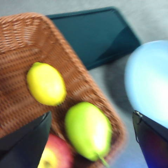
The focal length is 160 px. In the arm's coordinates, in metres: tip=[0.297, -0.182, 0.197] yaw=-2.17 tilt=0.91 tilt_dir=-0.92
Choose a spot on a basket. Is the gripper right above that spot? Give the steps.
Basket: at (9, 38)
Where the gripper would land: (63, 138)
Error right in the image ≈ -0.108 m
Error up in the image ≈ 0.178 m
Image right, in the arm's axes = (cos(yaw), sin(yaw)) = (cos(-2.17), sin(-2.17)) = (-0.564, -0.826)
Image up, in the arm's axes = (-sin(yaw), cos(yaw)) = (0.826, -0.564)
Move = error right · image right + error up · image up = -0.108 · (-0.564, -0.826) + 0.178 · (0.826, -0.564) = (0.208, -0.011) m
Goal = tip + move = (0.297, -0.182) + (0.208, -0.011) = (0.505, -0.193) m
Length of the move = √(0.208² + (-0.011)²) = 0.208 m
Lined up (within 0.02 m)? 0.208 ≥ 0.02, so no
